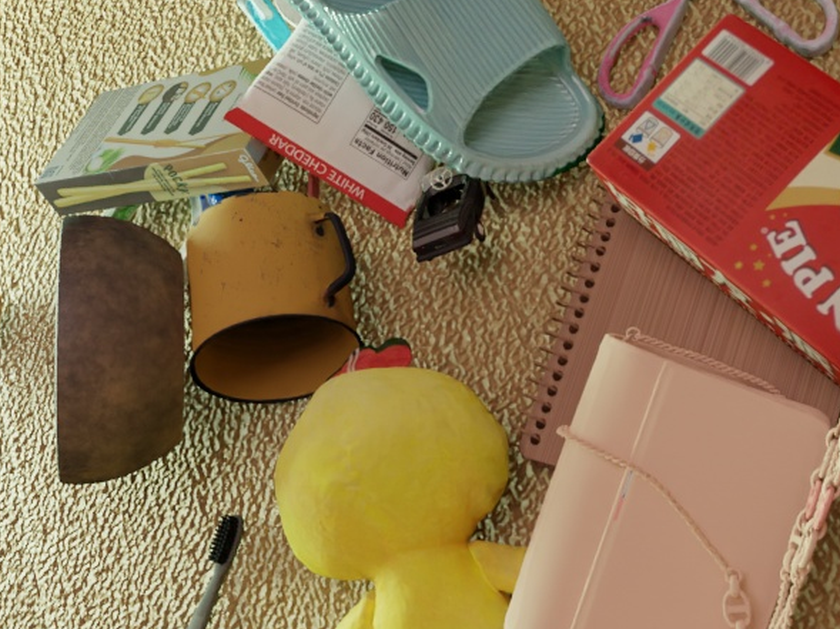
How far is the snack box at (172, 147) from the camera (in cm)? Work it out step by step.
Opposite edges: (37, 188), (274, 153)
Real span ~ 16.4 cm
Span in pixels = sqrt((274 - 37)**2 + (188 - 153)**2) = 240 px
Focal length ~ 1310 px
Depth = focal length * real span / span in pixels = 1310 * 16.4 / 240 = 89.5 cm
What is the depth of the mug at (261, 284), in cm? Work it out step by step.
Opposite edges: (268, 192), (268, 403)
Real span ~ 12.6 cm
Span in pixels = 403 - 192 = 211 px
Depth = focal length * real span / span in pixels = 1310 * 12.6 / 211 = 78.2 cm
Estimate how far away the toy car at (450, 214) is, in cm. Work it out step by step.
Opposite edges: (443, 167), (443, 255)
Real span ~ 5.3 cm
Span in pixels = 255 - 167 = 88 px
Depth = focal length * real span / span in pixels = 1310 * 5.3 / 88 = 78.9 cm
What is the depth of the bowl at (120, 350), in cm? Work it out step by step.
Opposite edges: (112, 216), (112, 479)
Real span ~ 15.9 cm
Span in pixels = 479 - 216 = 263 px
Depth = focal length * real span / span in pixels = 1310 * 15.9 / 263 = 79.2 cm
